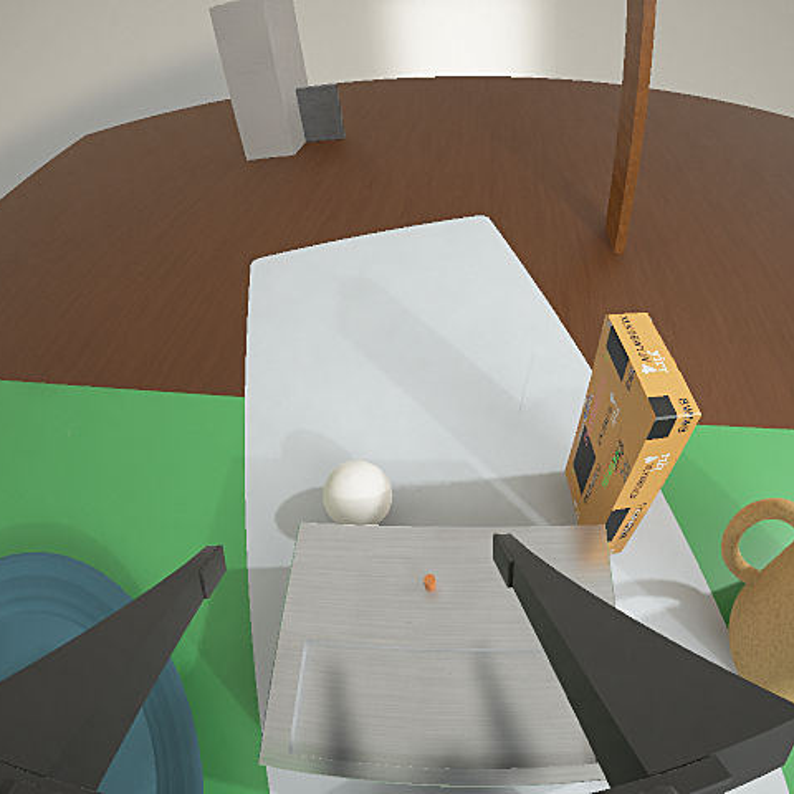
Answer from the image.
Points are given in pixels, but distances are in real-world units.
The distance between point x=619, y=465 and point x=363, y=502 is 13.3 cm.
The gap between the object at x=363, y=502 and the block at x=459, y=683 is 1.6 cm.
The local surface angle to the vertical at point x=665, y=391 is 90 deg.
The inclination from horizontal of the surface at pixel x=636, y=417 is 90 deg.
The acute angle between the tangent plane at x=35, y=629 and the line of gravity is 90 deg.
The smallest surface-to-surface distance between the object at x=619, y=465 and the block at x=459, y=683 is 0.6 cm.
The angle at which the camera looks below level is 48 deg.
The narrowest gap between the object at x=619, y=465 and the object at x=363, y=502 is 10.7 cm.
